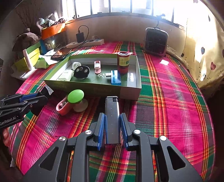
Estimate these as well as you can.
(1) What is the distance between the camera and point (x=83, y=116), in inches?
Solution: About 6.0 inches
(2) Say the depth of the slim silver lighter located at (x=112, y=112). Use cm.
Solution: About 12.1 centimetres
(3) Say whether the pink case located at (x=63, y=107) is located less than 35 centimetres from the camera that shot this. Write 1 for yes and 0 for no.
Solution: 1
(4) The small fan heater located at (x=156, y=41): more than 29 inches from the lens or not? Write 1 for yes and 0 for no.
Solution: 0
